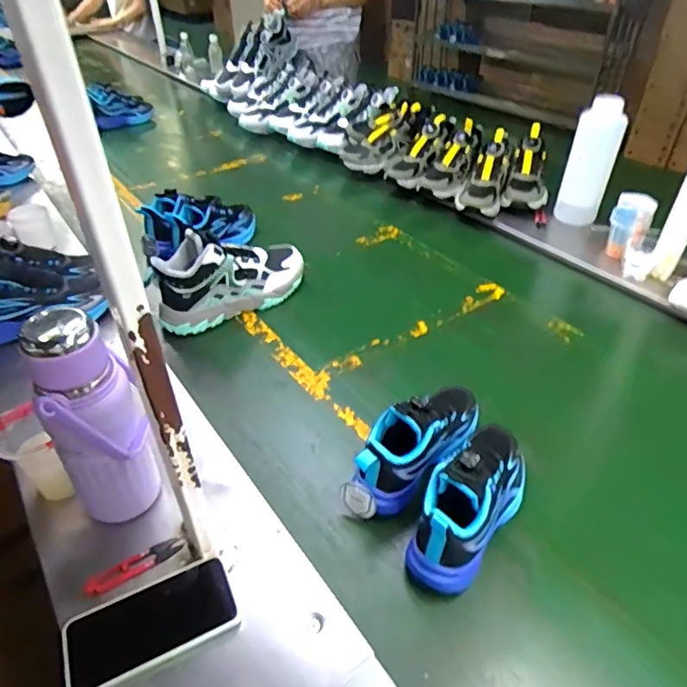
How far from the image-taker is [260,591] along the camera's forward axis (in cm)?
54.7

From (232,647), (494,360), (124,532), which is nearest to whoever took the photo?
(232,647)

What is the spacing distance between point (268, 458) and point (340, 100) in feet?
4.24

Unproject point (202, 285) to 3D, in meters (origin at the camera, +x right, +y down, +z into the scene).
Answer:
(-0.244, -0.101, 0.894)

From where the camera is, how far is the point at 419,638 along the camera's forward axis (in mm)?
524

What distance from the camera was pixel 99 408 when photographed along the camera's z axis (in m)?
0.50

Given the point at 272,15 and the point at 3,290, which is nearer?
the point at 3,290

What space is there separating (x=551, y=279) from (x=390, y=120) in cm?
62.1

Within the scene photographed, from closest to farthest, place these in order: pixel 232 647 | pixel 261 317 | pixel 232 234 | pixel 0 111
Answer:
pixel 232 647 → pixel 261 317 → pixel 232 234 → pixel 0 111

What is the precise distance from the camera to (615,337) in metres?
1.07

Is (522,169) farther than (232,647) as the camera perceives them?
Yes

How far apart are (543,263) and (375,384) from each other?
70.7 centimetres

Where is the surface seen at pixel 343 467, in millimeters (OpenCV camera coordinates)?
(-1, 168, 704)

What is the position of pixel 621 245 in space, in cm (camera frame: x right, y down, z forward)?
(55.1, -19.4, 104.8)

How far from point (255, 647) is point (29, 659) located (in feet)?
2.29

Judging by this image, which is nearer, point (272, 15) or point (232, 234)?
point (232, 234)

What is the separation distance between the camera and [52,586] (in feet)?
2.00

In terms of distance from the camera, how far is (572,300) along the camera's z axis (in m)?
1.27

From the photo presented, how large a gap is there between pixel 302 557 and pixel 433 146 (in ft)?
3.59

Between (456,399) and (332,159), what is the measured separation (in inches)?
46.12

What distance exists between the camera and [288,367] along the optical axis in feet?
2.80

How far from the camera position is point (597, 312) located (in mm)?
1142

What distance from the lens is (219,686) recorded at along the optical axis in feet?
1.58
